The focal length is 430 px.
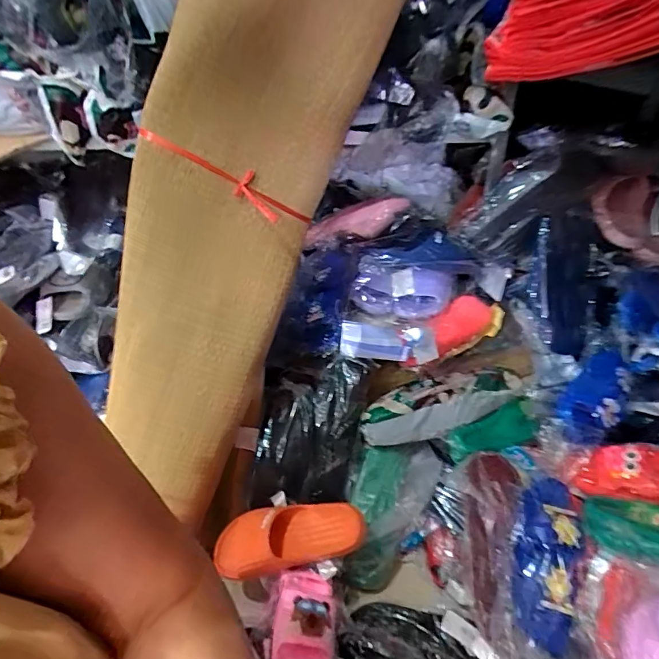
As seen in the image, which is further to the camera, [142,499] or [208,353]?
[208,353]

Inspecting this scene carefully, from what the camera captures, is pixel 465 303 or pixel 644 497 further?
pixel 465 303

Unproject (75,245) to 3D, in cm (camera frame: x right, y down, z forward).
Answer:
(-58.9, -19.4, 99.4)

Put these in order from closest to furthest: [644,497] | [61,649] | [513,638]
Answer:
1. [61,649]
2. [513,638]
3. [644,497]

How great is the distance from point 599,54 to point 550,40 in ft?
0.183

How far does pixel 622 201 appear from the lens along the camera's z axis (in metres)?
0.937

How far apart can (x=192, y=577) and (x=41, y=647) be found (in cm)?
8.9

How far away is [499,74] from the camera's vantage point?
527 millimetres

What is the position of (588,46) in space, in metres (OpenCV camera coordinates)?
(0.288, -0.316, 0.478)

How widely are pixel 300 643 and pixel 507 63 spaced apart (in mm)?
784

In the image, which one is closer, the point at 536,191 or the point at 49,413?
the point at 49,413

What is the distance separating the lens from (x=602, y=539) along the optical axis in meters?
0.643

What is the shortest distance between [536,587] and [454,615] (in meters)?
0.164

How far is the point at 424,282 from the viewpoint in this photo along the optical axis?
894mm

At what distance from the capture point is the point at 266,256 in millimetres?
668

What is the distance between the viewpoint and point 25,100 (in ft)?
2.726

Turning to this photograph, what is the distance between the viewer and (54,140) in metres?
0.860

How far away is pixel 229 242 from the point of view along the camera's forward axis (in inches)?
25.40

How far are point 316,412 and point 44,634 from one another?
23.72 inches

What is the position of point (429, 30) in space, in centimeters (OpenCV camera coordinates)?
(17.0, -50.6, 72.6)

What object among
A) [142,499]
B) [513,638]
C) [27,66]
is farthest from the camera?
[27,66]

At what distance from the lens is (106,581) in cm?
24.7

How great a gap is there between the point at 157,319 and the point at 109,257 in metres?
0.444
